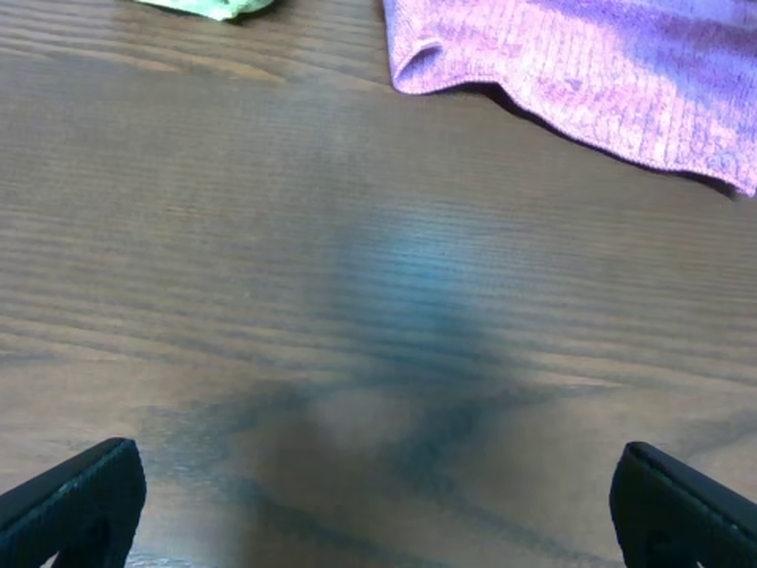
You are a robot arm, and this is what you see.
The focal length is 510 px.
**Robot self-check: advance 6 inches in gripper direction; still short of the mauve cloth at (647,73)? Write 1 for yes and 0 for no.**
1

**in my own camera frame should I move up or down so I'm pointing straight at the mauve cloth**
Up

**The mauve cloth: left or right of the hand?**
Right

